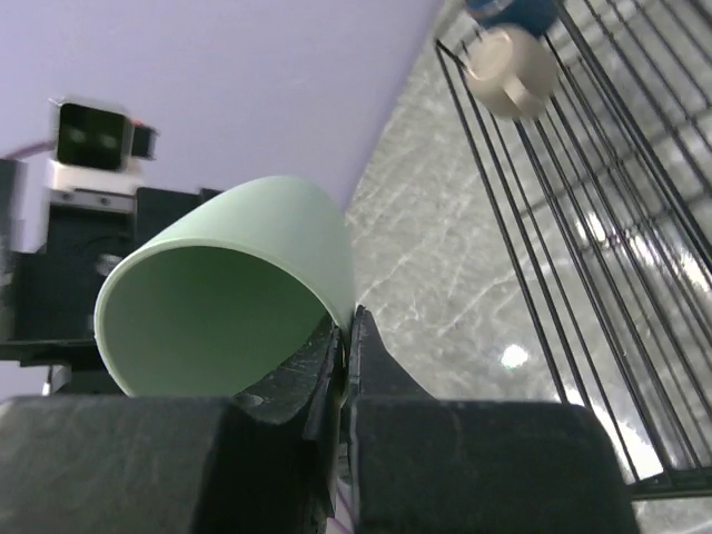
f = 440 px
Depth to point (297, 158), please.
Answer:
0.717 m or so.
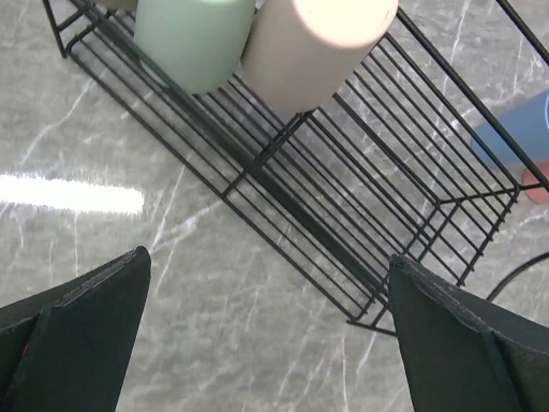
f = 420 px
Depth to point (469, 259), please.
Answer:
0.559 m or so.
